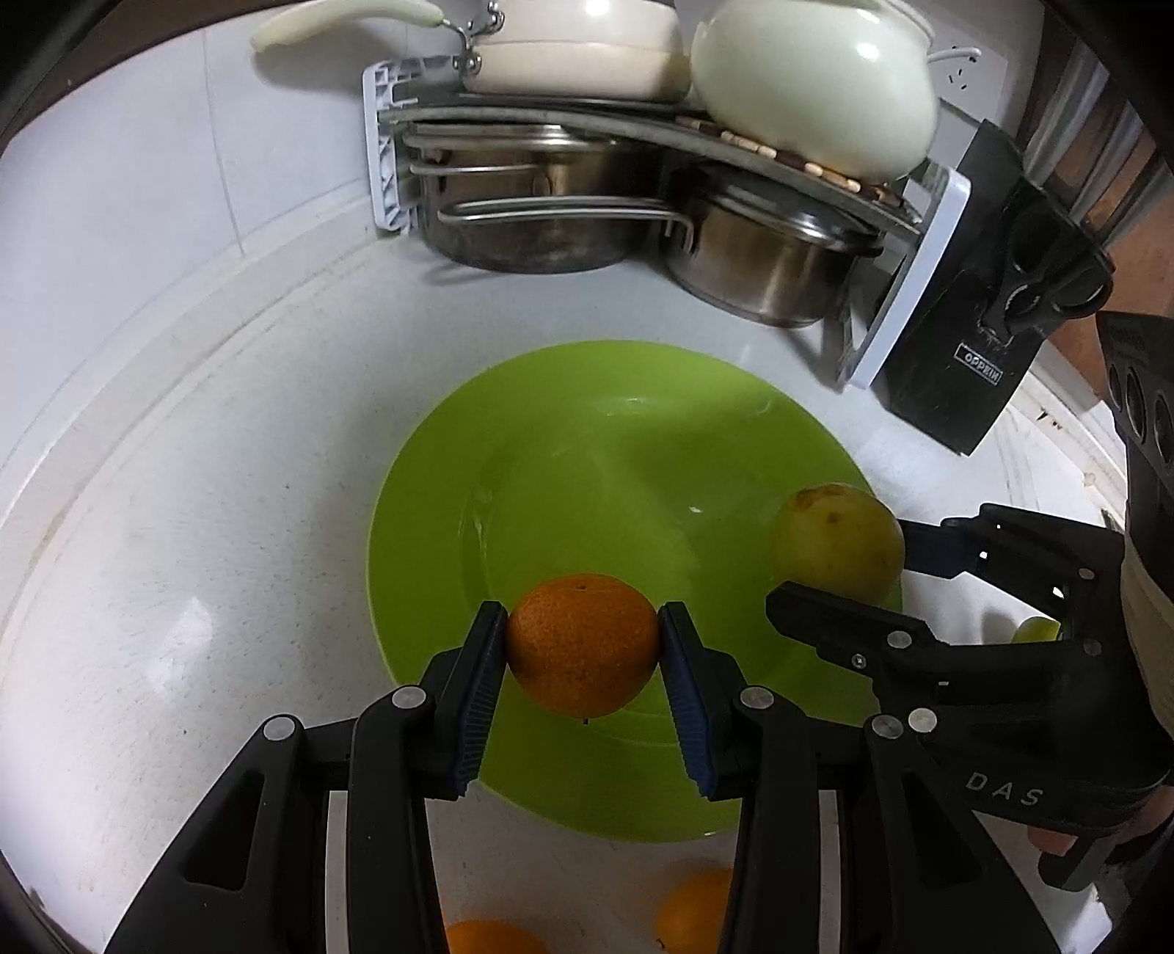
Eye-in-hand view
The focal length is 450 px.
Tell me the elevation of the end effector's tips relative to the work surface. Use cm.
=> 3.4 centimeters.
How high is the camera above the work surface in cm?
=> 16.1 centimeters.
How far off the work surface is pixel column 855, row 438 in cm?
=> 0.0 centimeters.
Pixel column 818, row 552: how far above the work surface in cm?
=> 5.5 centimeters.
